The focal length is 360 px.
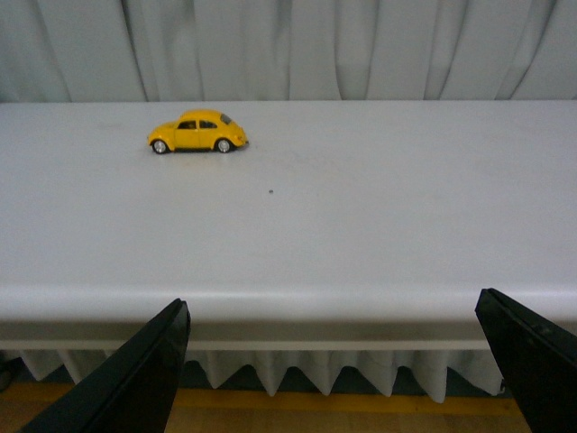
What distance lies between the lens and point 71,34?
57.4 centimetres

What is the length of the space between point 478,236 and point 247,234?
0.665 feet

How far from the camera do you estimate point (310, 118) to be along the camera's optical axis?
1.868 feet

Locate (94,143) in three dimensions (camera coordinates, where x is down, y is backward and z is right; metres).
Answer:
(-0.109, -0.505, -0.275)

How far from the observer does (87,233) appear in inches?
12.82

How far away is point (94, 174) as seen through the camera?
1.422 ft

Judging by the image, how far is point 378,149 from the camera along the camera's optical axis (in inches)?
18.82

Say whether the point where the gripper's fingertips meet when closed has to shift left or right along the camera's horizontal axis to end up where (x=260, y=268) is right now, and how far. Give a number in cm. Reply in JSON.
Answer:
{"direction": "left", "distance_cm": 3.0}

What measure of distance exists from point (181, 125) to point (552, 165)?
0.47m

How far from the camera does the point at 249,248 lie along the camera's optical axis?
0.988 feet

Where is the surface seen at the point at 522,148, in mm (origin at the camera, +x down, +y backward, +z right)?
(-98, -479, 315)

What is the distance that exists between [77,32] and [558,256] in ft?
2.33

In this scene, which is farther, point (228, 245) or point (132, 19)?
point (132, 19)

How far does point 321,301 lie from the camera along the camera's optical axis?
25.1 cm

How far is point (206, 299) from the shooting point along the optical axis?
25.2 cm

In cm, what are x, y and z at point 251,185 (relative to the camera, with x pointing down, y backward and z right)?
(-4.0, -40.4, -4.2)

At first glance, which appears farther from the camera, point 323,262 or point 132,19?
point 132,19

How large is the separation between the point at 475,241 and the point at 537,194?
138 millimetres

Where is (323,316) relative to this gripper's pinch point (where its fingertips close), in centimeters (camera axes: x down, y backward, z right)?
(4.4, -15.1, 1.6)

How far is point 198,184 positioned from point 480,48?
1.662 feet

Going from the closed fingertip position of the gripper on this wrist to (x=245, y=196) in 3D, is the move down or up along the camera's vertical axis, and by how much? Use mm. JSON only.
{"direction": "up", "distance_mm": 49}

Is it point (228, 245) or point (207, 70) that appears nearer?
point (228, 245)

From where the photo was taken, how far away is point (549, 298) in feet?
0.82

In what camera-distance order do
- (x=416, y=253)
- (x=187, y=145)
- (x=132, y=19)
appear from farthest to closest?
(x=132, y=19)
(x=187, y=145)
(x=416, y=253)

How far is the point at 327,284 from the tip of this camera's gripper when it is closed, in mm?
165

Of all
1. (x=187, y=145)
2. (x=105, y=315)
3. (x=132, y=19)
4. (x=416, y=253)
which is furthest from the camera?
(x=132, y=19)

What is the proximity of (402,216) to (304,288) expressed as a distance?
141 mm
